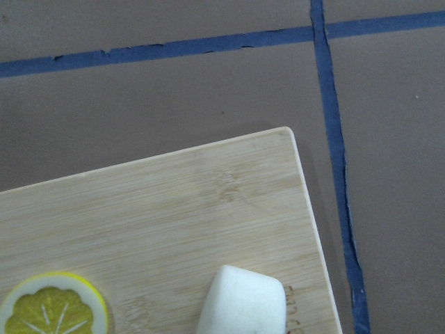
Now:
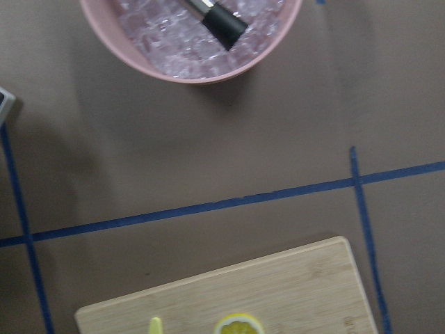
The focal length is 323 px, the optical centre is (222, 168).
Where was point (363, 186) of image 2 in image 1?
[329, 42]
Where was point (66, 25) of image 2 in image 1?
out of view
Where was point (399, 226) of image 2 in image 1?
[391, 120]
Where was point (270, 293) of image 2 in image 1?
[130, 229]
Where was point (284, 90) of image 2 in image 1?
out of view
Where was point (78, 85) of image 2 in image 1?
out of view
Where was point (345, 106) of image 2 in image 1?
out of view
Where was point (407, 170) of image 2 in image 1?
[407, 20]
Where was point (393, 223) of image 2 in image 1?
[380, 114]
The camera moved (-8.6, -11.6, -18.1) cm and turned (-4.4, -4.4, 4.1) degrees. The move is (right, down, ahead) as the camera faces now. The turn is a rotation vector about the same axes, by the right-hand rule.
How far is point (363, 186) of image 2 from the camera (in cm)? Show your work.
Same point in image 1: (329, 42)
Lens distortion: small
With the camera's turn undone = (329, 42) rotated by (4.4, 4.4, -4.1) degrees = (351, -1)
Disparity in y = -1 - 186 = -187 px
Pixels from centre = -1 - 168 = -169 px
Depth = (focal length × move down - pixels from centre × move ahead) / disparity = (323 × (-11.6) - (-169) × (-18.1)) / (-187) = (-3746.8 - 3058.9) / (-187) = -6805.7 / (-187) = 36.4 cm
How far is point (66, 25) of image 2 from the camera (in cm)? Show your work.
Same point in image 1: out of view, so can't triangulate
Depth by eye ≈ 37.6 cm
